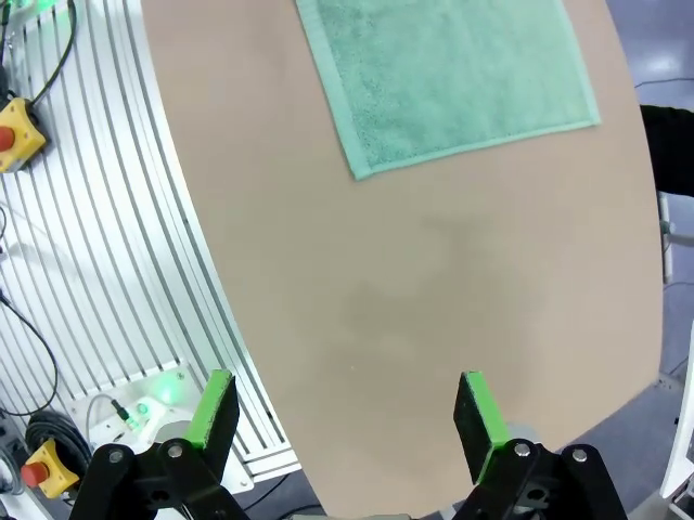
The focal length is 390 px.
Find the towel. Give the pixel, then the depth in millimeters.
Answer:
[450, 76], 367 millimeters

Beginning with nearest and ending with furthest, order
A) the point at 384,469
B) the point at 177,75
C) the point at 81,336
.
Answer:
the point at 177,75 < the point at 384,469 < the point at 81,336

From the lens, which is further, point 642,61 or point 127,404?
point 642,61

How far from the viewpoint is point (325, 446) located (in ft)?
1.386

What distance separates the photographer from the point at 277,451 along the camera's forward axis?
1.849 feet

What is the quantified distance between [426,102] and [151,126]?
346mm

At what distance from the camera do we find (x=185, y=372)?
0.507 metres

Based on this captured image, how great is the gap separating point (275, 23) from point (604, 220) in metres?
0.456

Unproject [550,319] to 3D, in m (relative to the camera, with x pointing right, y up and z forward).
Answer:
(0.252, -0.062, 0.445)

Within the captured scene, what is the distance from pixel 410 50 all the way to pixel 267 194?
0.207m

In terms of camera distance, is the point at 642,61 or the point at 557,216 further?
the point at 642,61

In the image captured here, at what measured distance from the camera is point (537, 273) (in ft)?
1.406

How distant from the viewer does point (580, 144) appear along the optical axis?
409mm

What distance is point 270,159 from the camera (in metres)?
0.355

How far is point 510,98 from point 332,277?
0.913 ft

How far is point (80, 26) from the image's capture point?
0.391 meters

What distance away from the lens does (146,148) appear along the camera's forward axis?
1.480 feet

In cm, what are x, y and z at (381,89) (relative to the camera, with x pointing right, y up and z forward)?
(3.2, 17.7, 35.8)
